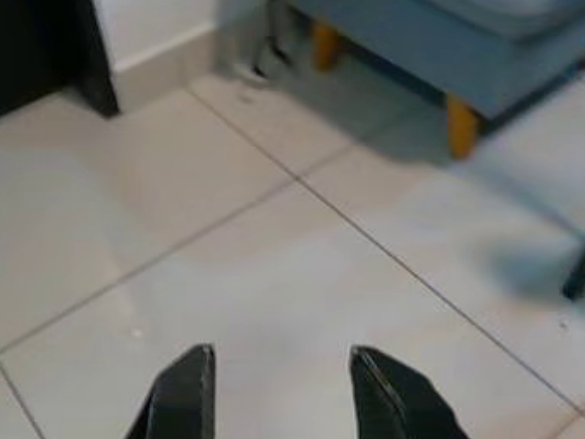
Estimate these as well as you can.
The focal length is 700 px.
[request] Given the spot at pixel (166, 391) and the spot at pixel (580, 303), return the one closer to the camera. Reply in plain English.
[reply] The spot at pixel (166, 391) is the nearer one.
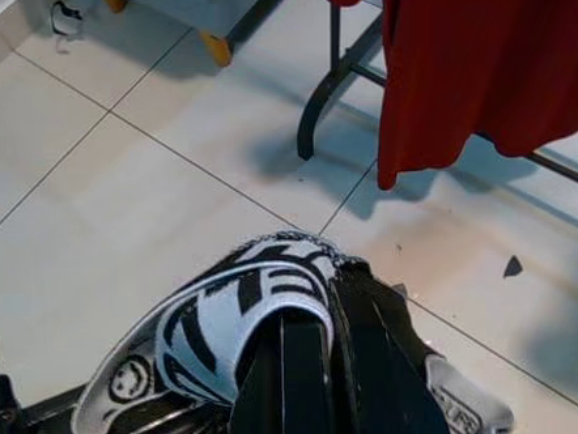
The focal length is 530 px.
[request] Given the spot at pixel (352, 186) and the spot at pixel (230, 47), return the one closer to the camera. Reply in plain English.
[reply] The spot at pixel (352, 186) is the nearer one.
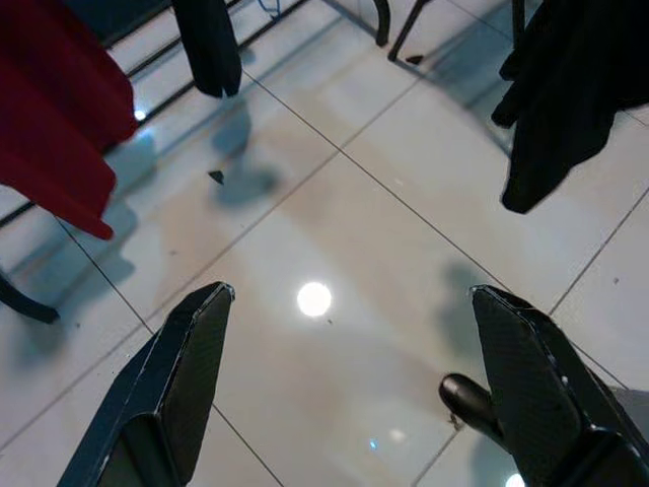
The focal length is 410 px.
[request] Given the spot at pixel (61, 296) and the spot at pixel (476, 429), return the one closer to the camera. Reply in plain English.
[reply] The spot at pixel (476, 429) is the nearer one.
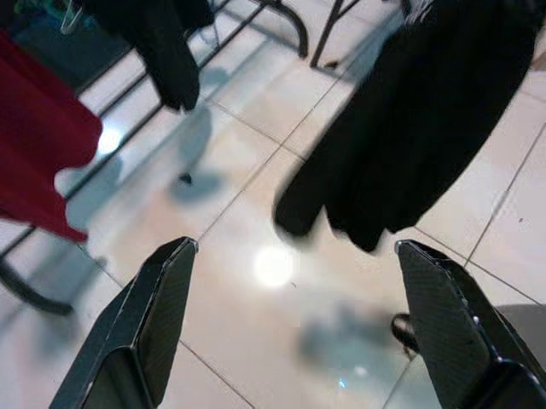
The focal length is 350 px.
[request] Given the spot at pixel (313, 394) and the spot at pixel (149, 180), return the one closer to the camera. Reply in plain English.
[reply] The spot at pixel (313, 394) is the nearer one.
